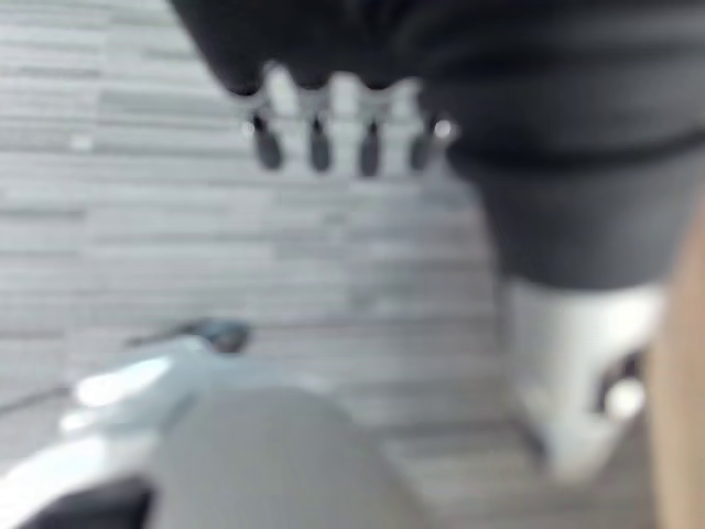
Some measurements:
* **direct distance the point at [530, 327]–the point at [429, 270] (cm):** 45.7
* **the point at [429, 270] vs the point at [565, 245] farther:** point at [429, 270]
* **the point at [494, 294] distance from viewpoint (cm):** 58.7
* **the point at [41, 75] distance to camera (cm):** 52.7
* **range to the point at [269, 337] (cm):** 51.5
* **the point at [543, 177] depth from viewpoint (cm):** 8.5
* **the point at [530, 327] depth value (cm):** 12.4
